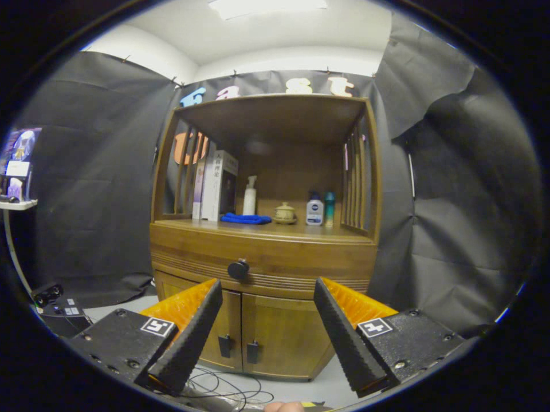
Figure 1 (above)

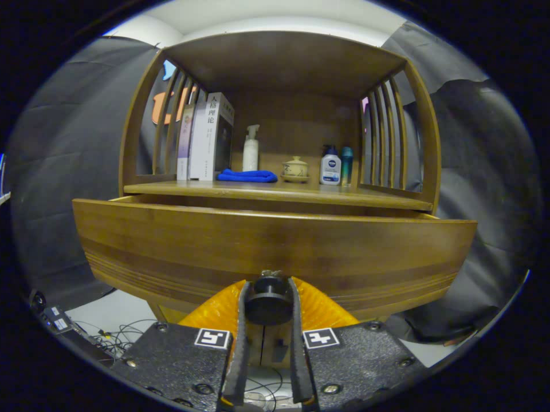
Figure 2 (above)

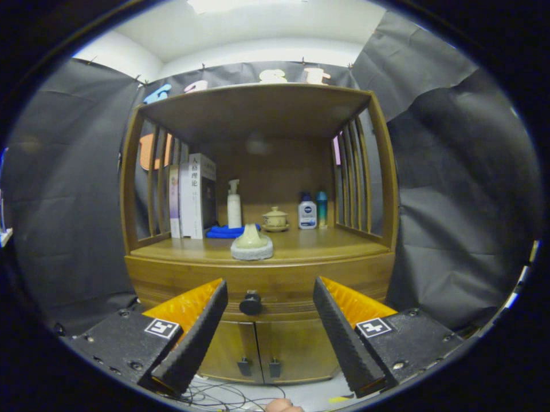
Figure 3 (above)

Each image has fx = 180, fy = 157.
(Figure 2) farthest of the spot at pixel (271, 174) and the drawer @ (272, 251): The spot at pixel (271, 174).
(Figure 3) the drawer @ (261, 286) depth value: 28 centimeters.
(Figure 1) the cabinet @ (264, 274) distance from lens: 34 centimeters.
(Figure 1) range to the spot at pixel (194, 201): 59 centimeters.
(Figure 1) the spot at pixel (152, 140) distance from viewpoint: 104 centimeters.
